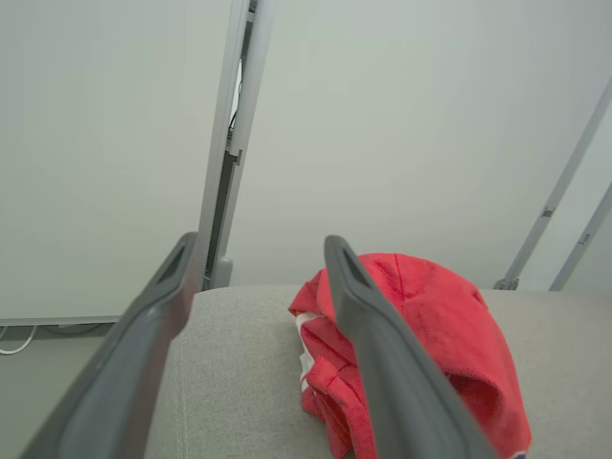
> Order the surface at x=449, y=176 and the surface at x=218, y=71 by distance to the camera: which is closest? Reply in plain English.
It's the surface at x=218, y=71.
> What's the 3D distance the surface at x=259, y=62 to the surface at x=449, y=176? Round it. Reply in plain English.
They're about 62 centimetres apart.
> I need to know which is nearer the camera, the surface at x=387, y=178 or the surface at x=259, y=62. Reply in plain English.
The nearer one is the surface at x=259, y=62.
